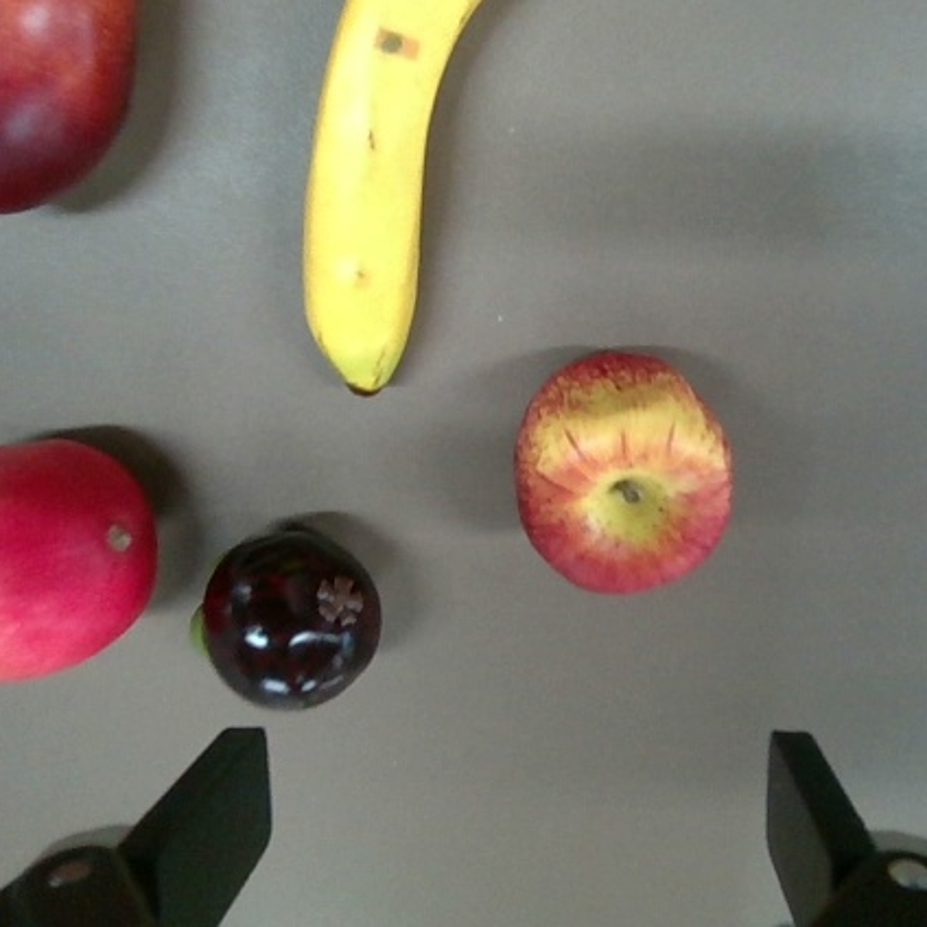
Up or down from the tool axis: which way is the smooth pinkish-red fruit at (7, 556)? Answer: up
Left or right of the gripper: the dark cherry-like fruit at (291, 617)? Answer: left
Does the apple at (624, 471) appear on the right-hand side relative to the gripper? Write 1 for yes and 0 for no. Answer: 1
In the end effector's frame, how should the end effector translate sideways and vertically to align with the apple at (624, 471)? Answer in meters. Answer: right: 0.026, up: 0.050
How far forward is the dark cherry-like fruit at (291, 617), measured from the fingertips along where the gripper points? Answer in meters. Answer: 0.110
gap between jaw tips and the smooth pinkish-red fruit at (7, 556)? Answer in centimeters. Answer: 17.6
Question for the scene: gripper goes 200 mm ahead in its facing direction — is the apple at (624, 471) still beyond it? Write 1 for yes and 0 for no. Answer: 0
